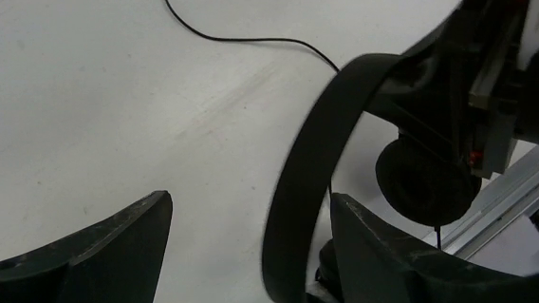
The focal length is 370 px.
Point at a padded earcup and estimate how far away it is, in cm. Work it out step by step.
Position in the image: (428, 189)
Edge pixels: (377, 161), (466, 210)
Span in pixels = sqrt((466 - 377)^2 + (210 - 161)^2) = 102 px
Physical span ≈ 6.5 cm
Distance from the camera = focal length * physical span / span in pixels = 370 * 6.5 / 102 = 23.6 cm
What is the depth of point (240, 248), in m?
0.332
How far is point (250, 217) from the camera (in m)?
0.334
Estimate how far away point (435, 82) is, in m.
0.168
